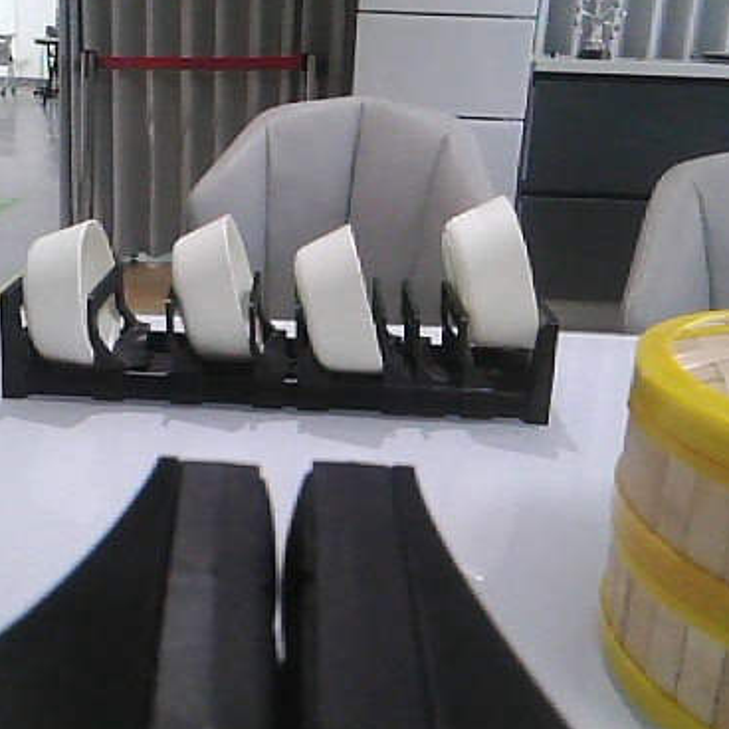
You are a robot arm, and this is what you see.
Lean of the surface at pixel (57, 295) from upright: 10°
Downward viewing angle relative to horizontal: 19°
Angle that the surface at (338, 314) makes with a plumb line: 3°
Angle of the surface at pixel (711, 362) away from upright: 74°
